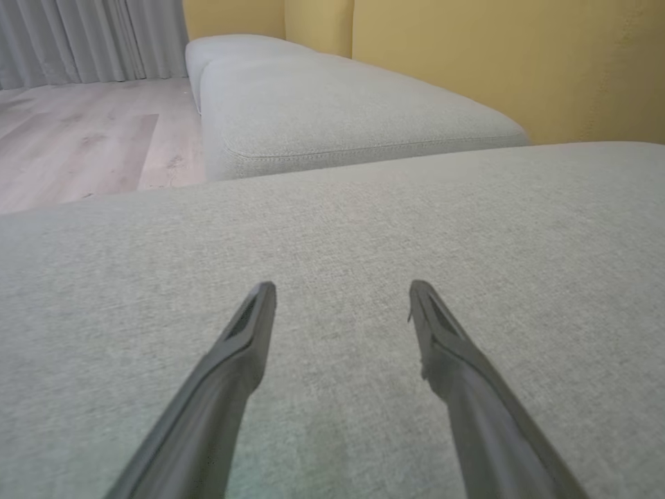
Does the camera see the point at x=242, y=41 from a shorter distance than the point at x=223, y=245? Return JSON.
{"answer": false}
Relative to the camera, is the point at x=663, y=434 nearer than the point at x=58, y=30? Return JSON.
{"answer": true}
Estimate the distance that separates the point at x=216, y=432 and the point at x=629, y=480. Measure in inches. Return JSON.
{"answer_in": 4.9}
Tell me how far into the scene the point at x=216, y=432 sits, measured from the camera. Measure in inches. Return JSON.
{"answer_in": 2.4}
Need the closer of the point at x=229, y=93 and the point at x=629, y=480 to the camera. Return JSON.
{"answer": "point at x=629, y=480"}
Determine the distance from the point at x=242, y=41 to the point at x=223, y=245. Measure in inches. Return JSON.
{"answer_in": 73.2}
